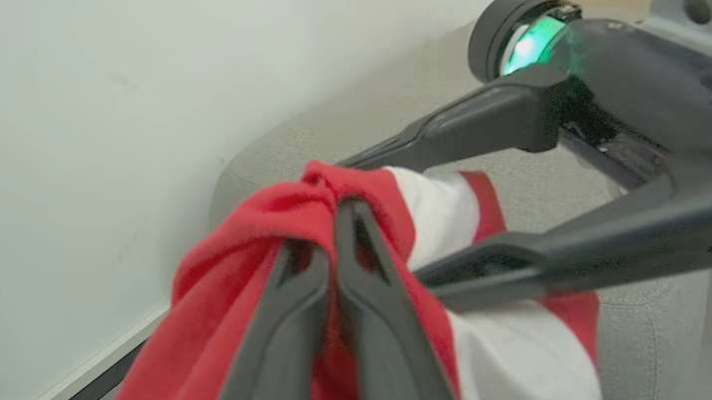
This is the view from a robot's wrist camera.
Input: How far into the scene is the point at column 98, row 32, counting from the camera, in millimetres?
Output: Somewhere near 557 millimetres.
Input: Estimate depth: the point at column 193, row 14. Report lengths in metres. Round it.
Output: Approximately 0.66 metres.
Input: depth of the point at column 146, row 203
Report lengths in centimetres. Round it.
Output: I'd say 68 centimetres.
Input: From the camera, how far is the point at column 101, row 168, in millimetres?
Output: It's 610 millimetres away.
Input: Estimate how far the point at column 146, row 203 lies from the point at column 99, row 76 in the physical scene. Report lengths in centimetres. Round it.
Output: About 20 centimetres apart.
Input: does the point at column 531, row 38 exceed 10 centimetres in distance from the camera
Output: Yep.
